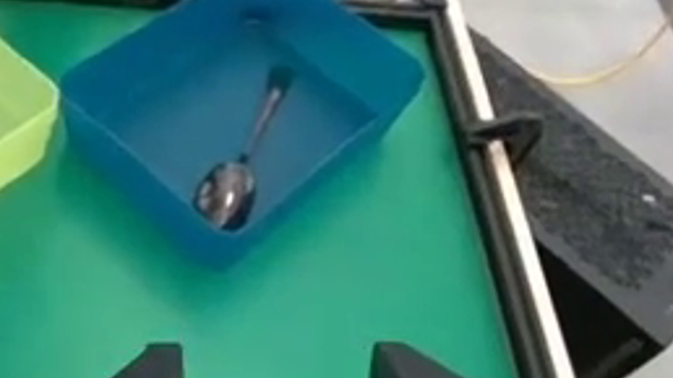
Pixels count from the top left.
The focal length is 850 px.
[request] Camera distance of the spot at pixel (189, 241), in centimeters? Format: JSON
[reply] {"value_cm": 61.2}
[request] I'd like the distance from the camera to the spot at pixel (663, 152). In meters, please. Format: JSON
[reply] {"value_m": 2.186}
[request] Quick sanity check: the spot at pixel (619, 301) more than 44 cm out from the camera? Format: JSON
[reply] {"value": true}
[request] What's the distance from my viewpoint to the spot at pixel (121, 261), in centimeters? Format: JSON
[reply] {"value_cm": 60.7}
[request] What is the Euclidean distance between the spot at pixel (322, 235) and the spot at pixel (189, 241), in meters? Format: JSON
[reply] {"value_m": 0.114}
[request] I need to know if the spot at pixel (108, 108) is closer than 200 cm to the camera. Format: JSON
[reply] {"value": true}
